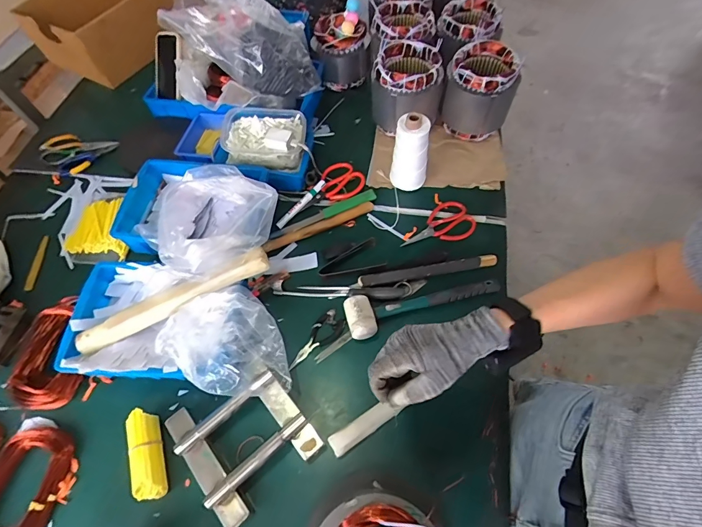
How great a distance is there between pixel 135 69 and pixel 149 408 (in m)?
0.87

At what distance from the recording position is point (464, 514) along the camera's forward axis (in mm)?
569

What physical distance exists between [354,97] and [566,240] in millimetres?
1208

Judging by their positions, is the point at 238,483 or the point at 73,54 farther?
the point at 73,54

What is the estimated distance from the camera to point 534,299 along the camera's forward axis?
41.9 centimetres

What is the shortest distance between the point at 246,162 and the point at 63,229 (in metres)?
0.43

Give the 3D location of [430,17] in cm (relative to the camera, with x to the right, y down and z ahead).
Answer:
(17.8, -55.4, 85.9)

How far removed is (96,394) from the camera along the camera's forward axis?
0.65m

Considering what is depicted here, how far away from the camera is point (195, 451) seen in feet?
1.89

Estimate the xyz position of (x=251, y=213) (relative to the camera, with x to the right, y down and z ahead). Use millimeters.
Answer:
(-180, -90, 688)

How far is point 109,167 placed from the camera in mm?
900

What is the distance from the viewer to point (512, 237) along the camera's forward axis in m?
1.62

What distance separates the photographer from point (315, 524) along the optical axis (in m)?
0.56

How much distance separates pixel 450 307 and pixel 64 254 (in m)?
0.79

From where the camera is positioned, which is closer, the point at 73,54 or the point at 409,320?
the point at 409,320

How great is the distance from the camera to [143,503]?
57.7cm

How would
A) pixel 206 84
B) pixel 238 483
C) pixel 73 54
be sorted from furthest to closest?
1. pixel 73 54
2. pixel 206 84
3. pixel 238 483

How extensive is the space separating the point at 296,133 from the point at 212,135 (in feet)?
0.80

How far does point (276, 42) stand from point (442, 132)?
1.363 feet

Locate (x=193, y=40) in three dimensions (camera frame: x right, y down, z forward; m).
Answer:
(-0.305, -0.432, 0.740)

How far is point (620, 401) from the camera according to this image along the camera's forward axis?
0.40 m

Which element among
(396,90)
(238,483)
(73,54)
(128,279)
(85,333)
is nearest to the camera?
(238,483)

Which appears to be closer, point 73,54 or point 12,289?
point 12,289
